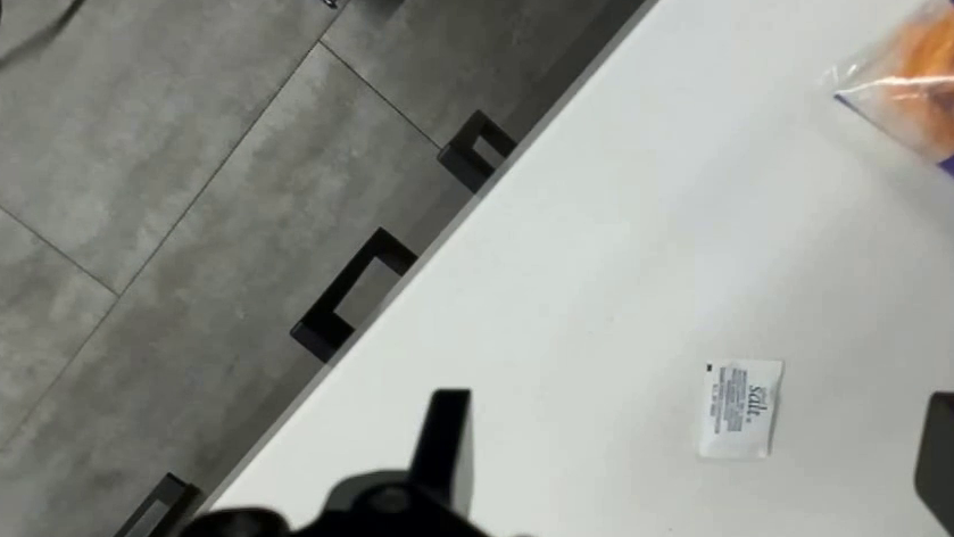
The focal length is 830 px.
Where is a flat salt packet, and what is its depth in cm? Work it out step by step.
Pixel: (741, 406)
Endpoints: (732, 459), (745, 360)
Size in pixels = sqrt((745 - 732)^2 + (459 - 360)^2) = 100 px
Physical size ≈ 3.6 cm
Distance from the camera = focal length * physical size / size in pixels = 830 * 3.6 / 100 = 29.9 cm
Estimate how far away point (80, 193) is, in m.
1.121
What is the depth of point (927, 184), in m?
0.268
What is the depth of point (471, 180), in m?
0.352
